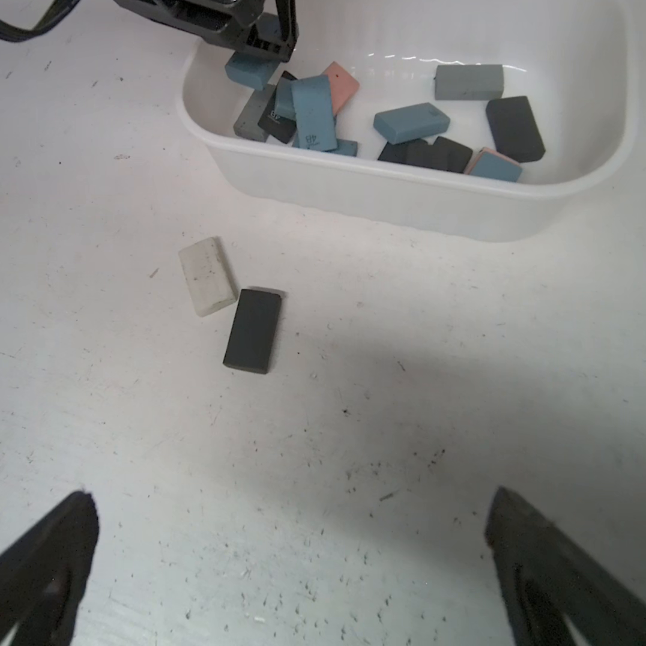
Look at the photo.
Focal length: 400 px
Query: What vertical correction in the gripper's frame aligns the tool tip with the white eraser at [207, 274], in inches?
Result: Down by 0.9 in.
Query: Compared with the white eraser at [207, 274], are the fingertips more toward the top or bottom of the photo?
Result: Bottom.
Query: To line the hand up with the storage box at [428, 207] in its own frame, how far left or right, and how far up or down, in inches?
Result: Right by 3.0 in and up by 0.8 in.
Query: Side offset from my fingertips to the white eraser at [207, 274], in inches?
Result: Left by 2.1 in.
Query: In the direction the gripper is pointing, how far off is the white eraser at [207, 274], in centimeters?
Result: Around 16.8 cm.
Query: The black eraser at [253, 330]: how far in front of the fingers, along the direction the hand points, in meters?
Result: Around 0.137 m.
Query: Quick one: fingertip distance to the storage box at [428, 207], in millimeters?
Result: Around 179 mm.
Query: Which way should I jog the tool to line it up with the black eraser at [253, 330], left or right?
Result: Left.
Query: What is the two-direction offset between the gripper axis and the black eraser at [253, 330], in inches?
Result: Left by 0.9 in and down by 1.6 in.
